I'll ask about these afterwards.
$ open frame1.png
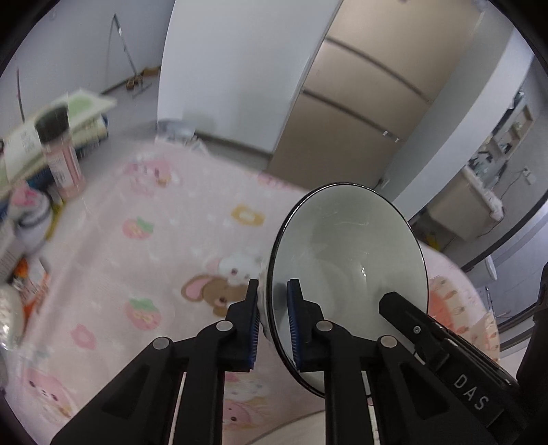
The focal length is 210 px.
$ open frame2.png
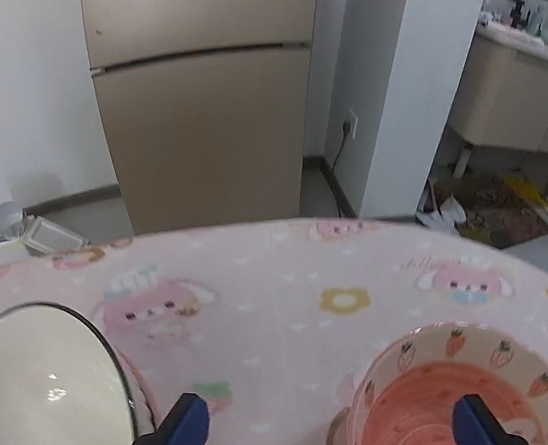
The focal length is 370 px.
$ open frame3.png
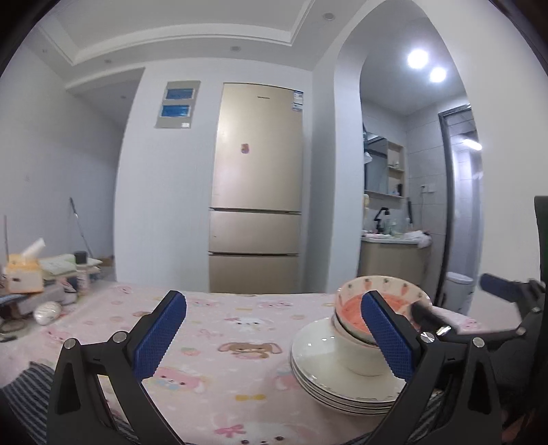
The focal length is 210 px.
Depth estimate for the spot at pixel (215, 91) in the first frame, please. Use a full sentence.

The distance from the camera to the spot at pixel (215, 91) in the first frame is 113.6 cm.

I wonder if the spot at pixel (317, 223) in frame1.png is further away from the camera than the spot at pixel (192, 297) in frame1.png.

no

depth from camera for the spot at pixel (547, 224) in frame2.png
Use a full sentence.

The spot at pixel (547, 224) in frame2.png sits 146.2 cm from the camera.

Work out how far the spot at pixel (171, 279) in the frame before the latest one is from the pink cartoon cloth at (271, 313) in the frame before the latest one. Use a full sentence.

Between the spot at pixel (171, 279) in the frame before the latest one and the pink cartoon cloth at (271, 313) in the frame before the latest one, the distance is 8.0 cm.

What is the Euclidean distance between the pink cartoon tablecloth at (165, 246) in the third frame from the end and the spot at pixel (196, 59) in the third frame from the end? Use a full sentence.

Measured point to point, the pink cartoon tablecloth at (165, 246) in the third frame from the end and the spot at pixel (196, 59) in the third frame from the end are 140.3 cm apart.

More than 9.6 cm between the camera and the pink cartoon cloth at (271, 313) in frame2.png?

yes

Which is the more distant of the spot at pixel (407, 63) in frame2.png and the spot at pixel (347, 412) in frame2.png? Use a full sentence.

Between the spot at pixel (407, 63) in frame2.png and the spot at pixel (347, 412) in frame2.png, the one lying at greater depth is the spot at pixel (407, 63) in frame2.png.

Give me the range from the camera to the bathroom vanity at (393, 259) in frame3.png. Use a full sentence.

The bathroom vanity at (393, 259) in frame3.png is at a depth of 147.6 cm.

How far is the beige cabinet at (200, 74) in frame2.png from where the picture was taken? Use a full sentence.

Looking through the camera, the beige cabinet at (200, 74) in frame2.png is about 80.5 cm away.

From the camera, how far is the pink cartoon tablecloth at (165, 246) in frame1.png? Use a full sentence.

Looking through the camera, the pink cartoon tablecloth at (165, 246) in frame1.png is about 17.3 cm away.

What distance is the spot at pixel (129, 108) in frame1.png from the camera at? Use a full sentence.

Along the camera's viewing axis, the spot at pixel (129, 108) in frame1.png is 145.8 cm out.

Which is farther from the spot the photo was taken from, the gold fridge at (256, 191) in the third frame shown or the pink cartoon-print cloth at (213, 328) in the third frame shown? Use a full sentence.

Of the two, the gold fridge at (256, 191) in the third frame shown and the pink cartoon-print cloth at (213, 328) in the third frame shown, the farther is the gold fridge.

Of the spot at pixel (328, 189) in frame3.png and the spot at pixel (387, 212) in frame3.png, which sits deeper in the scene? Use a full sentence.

Of the spot at pixel (328, 189) in frame3.png and the spot at pixel (387, 212) in frame3.png, the one with the larger depth is the spot at pixel (387, 212) in frame3.png.

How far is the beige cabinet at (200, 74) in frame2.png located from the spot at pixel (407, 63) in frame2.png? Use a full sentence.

The direct distance between the beige cabinet at (200, 74) in frame2.png and the spot at pixel (407, 63) in frame2.png works out to 56.0 cm.

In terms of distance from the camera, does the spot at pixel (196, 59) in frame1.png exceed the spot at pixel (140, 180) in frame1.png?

yes

